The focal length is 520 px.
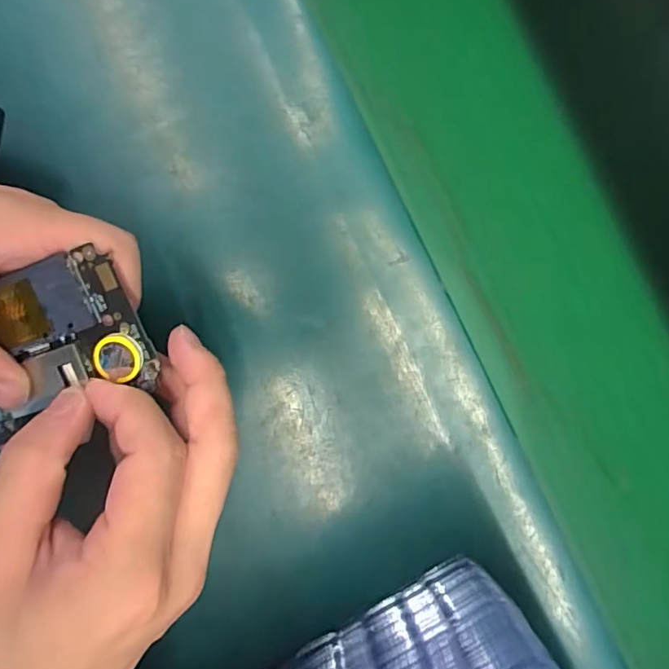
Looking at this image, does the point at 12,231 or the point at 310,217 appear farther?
the point at 310,217

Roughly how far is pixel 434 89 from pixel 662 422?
0.875 feet

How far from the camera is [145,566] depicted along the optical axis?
186mm

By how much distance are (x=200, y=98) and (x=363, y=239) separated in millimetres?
132

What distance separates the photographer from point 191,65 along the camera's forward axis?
29.9cm

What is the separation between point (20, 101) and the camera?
0.29m

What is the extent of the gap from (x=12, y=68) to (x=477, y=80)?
0.956ft

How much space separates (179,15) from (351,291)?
0.20 meters

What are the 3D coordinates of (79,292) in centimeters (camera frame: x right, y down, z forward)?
(-10.4, -1.8, 21.3)

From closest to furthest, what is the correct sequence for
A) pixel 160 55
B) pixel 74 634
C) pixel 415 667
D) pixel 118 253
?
pixel 74 634 → pixel 118 253 → pixel 415 667 → pixel 160 55

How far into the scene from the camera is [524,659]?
239mm

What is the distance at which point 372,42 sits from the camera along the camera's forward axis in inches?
12.34

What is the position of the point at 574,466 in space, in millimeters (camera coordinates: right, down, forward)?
(149, 79, 336)

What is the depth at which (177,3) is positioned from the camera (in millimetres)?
295

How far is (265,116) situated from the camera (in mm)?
305

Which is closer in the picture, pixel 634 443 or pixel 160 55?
pixel 160 55

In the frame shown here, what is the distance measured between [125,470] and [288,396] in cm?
13.6

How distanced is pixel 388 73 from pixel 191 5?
13.0 centimetres

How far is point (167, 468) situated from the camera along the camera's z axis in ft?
0.65

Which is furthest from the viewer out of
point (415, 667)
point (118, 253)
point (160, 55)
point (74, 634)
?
point (160, 55)

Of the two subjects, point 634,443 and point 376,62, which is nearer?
point 376,62

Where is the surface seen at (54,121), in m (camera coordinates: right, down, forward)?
(-0.167, -0.128, 0.296)

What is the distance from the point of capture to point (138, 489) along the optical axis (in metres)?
0.19
